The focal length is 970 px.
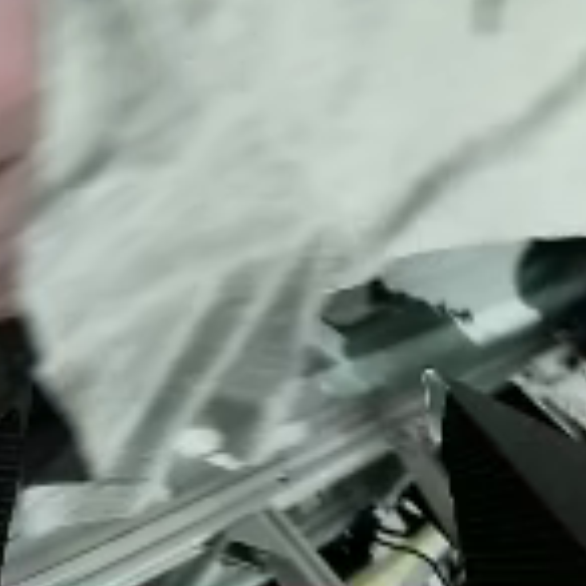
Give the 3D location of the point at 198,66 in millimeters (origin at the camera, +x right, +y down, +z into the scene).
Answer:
(-27, -65, 272)

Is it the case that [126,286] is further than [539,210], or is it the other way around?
[539,210]

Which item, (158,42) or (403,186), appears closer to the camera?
(158,42)

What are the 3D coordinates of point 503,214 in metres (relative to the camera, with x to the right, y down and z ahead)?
(0.118, -0.044, 0.550)

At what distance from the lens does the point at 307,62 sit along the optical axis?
30.9 cm

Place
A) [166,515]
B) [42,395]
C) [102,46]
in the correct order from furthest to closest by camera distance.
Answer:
1. [166,515]
2. [42,395]
3. [102,46]

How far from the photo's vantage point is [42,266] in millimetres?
291

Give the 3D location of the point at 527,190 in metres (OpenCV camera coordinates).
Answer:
(0.132, -0.058, 0.552)

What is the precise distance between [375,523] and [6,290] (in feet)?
2.053

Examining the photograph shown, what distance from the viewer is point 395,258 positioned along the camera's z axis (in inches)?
20.08

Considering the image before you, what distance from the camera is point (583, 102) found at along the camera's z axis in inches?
20.49

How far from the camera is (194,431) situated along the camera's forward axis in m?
0.455

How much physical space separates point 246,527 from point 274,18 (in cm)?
33.6

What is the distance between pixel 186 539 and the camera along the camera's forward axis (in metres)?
0.518

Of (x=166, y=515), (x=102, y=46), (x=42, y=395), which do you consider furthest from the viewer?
(x=166, y=515)

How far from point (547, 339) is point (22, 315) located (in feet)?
2.436

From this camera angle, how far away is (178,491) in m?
0.500

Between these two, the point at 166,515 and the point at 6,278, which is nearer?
the point at 6,278

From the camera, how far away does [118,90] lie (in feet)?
0.850

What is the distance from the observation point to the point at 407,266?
1.729ft

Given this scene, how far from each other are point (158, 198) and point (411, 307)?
30.5cm

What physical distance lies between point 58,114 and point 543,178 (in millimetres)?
368

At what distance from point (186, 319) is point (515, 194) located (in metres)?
0.242
